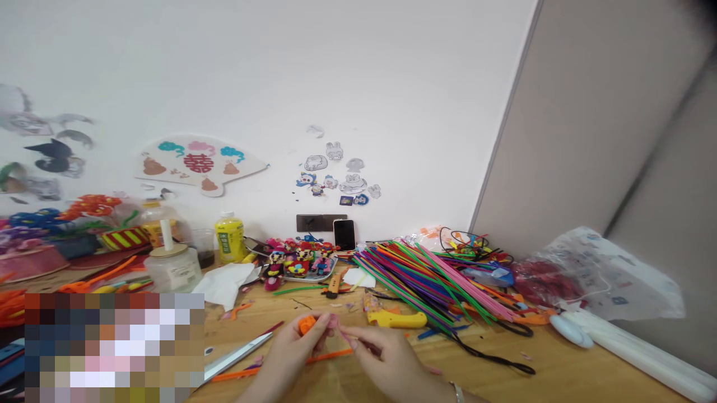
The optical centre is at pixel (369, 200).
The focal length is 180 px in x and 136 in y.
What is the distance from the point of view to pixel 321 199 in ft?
1.980

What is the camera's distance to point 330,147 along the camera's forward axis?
551 mm

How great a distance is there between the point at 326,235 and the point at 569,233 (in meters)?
0.674

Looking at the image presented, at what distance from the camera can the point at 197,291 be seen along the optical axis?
41.0 centimetres

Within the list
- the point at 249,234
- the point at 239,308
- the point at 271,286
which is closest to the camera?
the point at 239,308

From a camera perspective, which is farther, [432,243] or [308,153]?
[432,243]

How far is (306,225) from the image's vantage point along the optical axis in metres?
0.609

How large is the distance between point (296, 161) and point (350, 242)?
0.436m

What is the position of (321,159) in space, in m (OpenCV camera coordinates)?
(-0.149, -0.169, 0.558)

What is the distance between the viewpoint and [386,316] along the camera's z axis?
13.64 inches

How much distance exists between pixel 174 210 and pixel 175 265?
0.270m

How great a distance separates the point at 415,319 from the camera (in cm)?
34.2

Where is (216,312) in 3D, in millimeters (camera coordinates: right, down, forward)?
(-307, 298, 359)

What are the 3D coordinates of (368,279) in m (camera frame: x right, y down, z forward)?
(0.000, 0.276, 0.471)

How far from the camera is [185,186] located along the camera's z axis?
1.707ft

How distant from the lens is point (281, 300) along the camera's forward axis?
0.397 meters

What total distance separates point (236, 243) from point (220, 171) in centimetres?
28.2

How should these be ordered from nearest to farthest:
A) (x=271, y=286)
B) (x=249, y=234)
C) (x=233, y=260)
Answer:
(x=271, y=286)
(x=233, y=260)
(x=249, y=234)

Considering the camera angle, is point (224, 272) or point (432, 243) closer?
point (224, 272)

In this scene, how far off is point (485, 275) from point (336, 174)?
0.577 m

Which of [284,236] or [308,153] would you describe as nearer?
[308,153]

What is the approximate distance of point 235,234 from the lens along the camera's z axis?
51.0cm

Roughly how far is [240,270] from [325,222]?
0.918ft
